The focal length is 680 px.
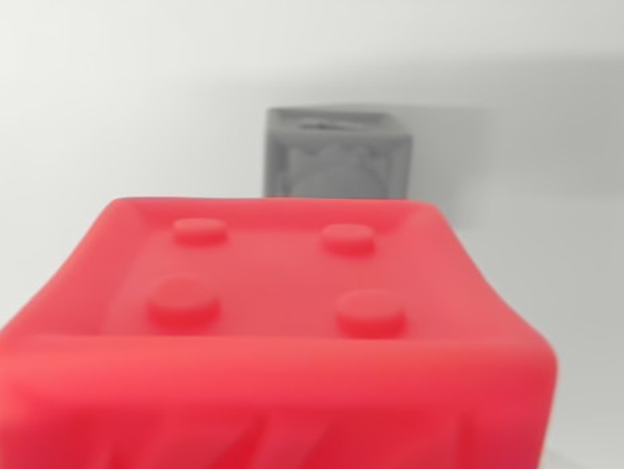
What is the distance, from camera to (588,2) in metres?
0.290

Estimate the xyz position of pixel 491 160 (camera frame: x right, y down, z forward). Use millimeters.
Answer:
(80, -33, 309)

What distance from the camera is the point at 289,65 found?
291mm

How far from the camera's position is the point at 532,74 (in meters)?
0.298

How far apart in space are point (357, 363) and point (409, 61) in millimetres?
244

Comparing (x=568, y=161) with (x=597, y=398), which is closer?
(x=568, y=161)

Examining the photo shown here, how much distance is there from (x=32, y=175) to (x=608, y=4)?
25.9 cm

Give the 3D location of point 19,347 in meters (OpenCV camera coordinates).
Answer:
(-0.029, 0.011, 0.066)

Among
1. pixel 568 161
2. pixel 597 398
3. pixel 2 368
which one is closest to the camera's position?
pixel 2 368

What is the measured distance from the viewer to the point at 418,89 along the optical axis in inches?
11.70

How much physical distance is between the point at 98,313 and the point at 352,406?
29 mm

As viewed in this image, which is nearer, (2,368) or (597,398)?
(2,368)

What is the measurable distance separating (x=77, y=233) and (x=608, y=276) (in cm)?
24.9

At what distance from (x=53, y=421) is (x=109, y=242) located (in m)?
0.028

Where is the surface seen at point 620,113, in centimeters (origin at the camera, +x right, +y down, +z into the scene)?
(13.5, -5.3, 30.5)

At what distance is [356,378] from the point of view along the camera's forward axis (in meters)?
0.068

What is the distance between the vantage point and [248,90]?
0.963 feet

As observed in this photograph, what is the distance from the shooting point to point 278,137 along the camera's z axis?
24.8 cm

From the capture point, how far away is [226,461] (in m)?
0.070

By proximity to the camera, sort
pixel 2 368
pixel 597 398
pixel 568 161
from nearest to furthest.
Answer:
pixel 2 368 < pixel 568 161 < pixel 597 398

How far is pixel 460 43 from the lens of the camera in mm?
292

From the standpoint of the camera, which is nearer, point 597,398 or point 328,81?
point 328,81

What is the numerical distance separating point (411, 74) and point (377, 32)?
23 mm
